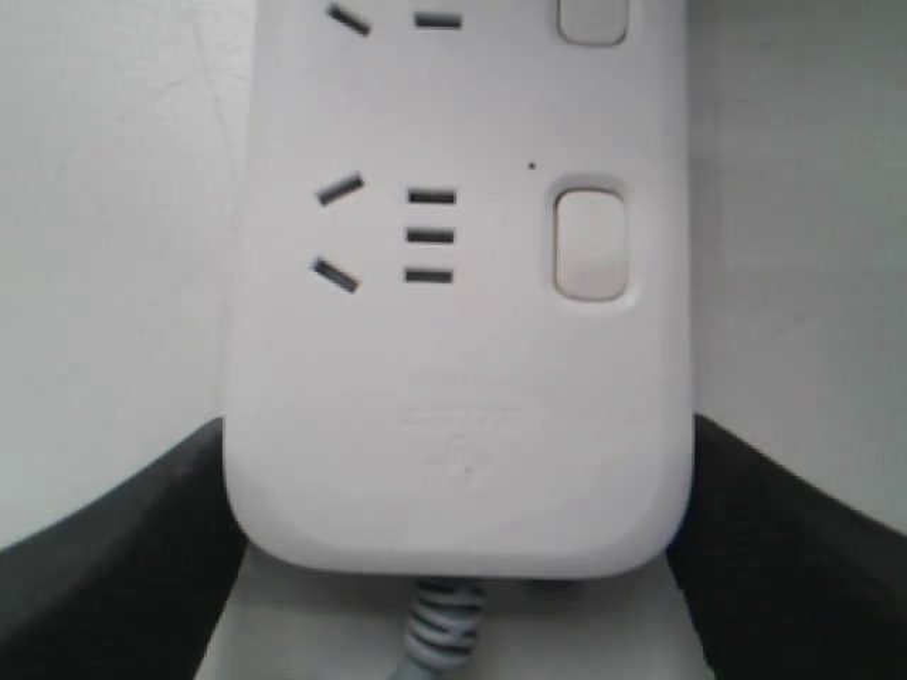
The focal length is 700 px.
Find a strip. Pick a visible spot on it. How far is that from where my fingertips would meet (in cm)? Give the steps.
Where the fingertips would meet: at (460, 494), depth ≈ 12.0 cm
Strip: at (461, 354), depth ≈ 10.1 cm
Forward = object depth − fingertip depth = 10.1 − 12.0 = -1.9 cm
Right of the fingertips ≈ 0.0 cm
Down from the fingertips ≈ -2.5 cm
Total distance = √(forward² + right² + down²) = √((-1.9)² + 0.0² + (-2.5)²) = 3.1 cm
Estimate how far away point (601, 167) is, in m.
0.108
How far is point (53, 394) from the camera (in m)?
0.128
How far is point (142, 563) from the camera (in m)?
0.073
